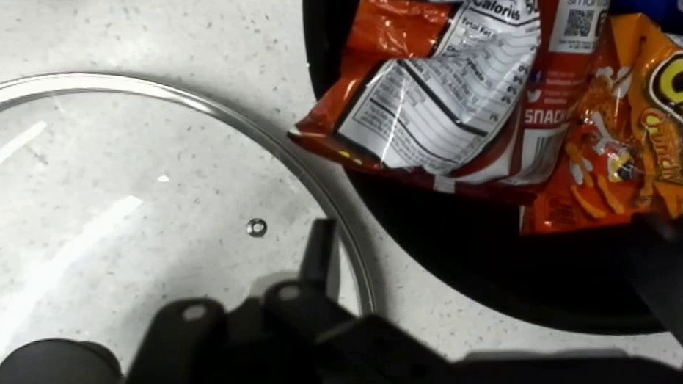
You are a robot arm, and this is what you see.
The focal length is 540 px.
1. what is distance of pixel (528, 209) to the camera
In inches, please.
Its depth is about 10.6 inches.
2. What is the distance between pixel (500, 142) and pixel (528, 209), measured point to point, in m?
Straight line: 0.083 metres.
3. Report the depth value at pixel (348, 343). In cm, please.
Estimated at 9.2 centimetres.
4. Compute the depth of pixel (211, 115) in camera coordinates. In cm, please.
I'd estimate 27.8 centimetres.
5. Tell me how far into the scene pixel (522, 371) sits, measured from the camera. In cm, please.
It's 8.9 centimetres away.
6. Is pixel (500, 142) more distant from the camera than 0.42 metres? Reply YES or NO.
NO
